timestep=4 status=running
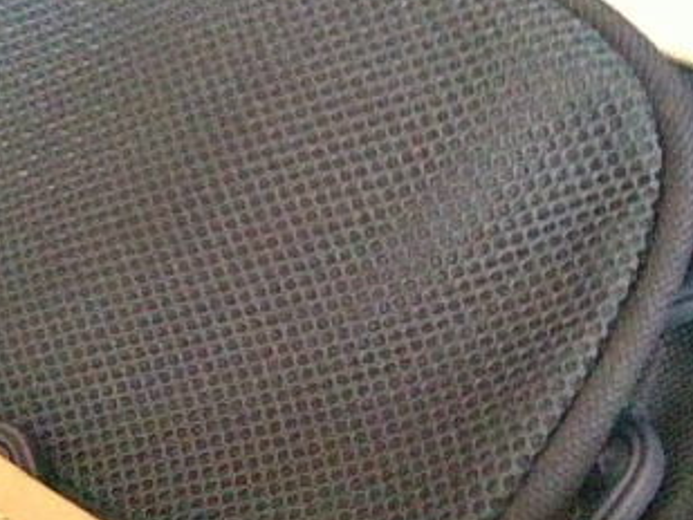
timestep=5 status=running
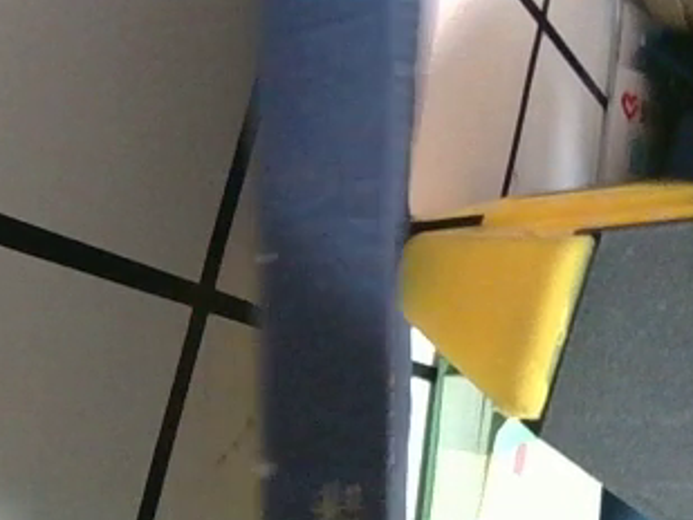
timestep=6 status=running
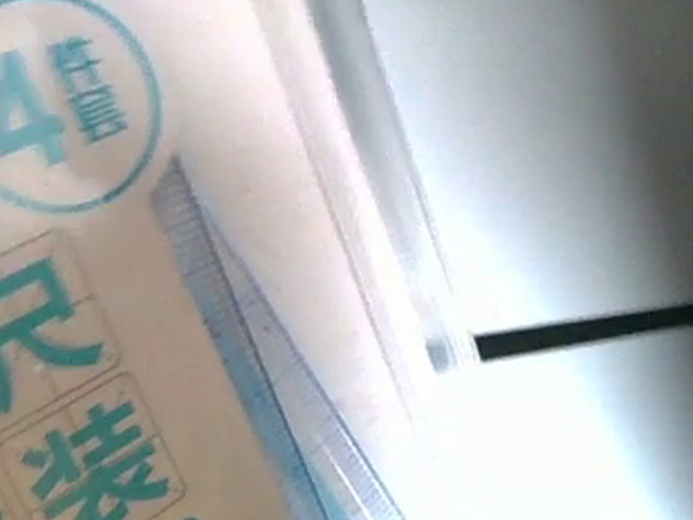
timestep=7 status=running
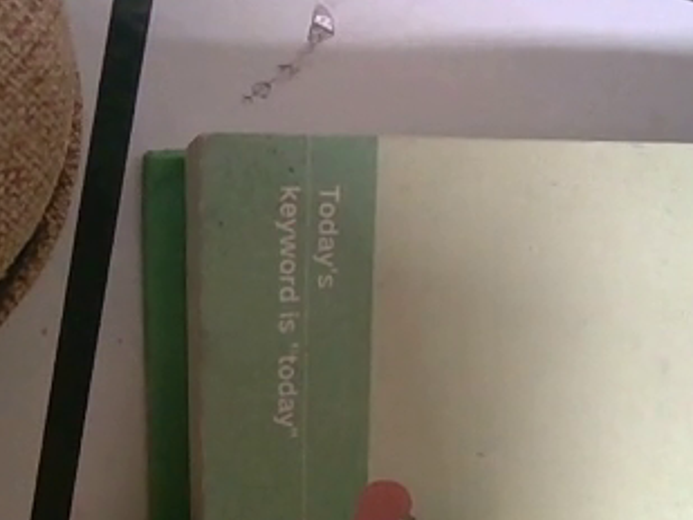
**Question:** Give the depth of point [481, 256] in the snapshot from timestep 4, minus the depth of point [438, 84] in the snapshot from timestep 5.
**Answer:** -8.5 cm

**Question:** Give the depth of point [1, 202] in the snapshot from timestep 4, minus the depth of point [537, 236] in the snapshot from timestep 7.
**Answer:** 4.1 cm

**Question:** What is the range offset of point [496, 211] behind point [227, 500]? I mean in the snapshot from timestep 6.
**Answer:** 2.6 cm

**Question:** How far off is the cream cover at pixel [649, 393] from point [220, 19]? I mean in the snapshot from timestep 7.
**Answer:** 6.1 cm

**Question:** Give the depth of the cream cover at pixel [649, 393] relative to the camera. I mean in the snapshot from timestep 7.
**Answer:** 9.9 cm

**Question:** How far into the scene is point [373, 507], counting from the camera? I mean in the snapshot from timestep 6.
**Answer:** 10.8 cm

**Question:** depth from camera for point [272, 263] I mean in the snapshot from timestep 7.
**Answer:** 8.3 cm

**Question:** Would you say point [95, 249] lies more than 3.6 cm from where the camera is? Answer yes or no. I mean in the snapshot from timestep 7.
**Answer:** yes

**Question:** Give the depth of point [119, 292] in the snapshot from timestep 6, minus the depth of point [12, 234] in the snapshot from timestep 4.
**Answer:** -4.8 cm

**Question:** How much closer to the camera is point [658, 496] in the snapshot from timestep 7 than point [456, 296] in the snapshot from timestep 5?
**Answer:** 5.7 cm

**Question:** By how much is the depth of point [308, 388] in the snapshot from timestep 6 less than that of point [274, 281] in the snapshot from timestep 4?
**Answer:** 2.1 cm

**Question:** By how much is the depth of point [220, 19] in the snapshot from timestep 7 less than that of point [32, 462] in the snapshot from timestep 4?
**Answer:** 2.6 cm

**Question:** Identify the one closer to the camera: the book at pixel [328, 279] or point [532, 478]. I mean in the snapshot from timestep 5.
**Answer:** the book at pixel [328, 279]

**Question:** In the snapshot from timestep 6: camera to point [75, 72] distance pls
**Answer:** 8.1 cm

